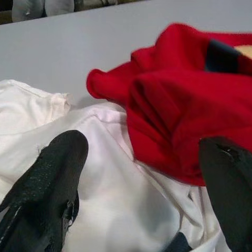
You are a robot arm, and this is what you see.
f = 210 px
From the camera, how far is the red shirt @ (202,115)? Close to 0.124 metres.
Which sits closer to the camera, point (19,91) or point (153,140), in this frame? Point (153,140) is the nearer one.
How far from the camera would you say point (117,149) is? It's 0.153 metres away.
